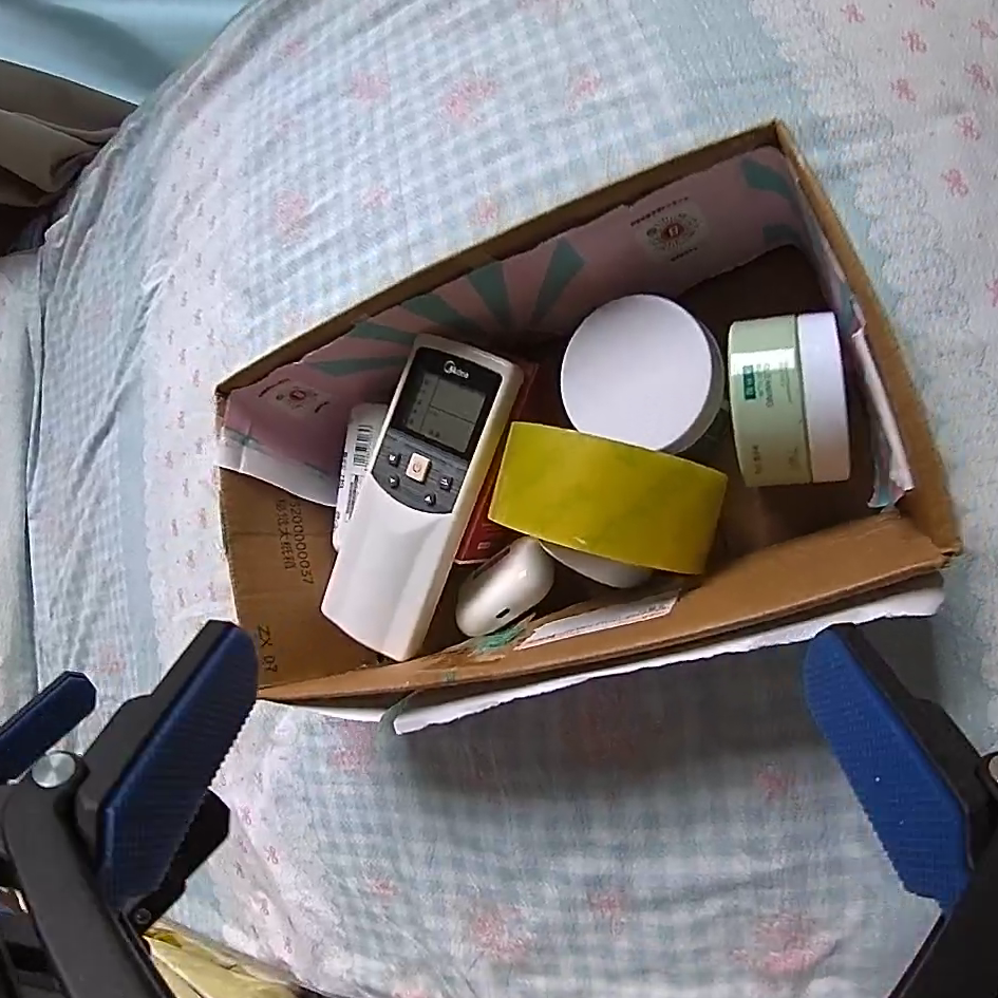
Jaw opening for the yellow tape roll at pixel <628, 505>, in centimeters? 4.2
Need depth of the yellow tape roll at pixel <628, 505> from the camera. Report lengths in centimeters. 23.4
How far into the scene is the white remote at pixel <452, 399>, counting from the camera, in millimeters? 305
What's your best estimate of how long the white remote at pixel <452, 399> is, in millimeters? 156
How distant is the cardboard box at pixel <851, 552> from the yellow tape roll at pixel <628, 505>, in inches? 3.3
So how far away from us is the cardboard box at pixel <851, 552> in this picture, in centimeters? 20.9
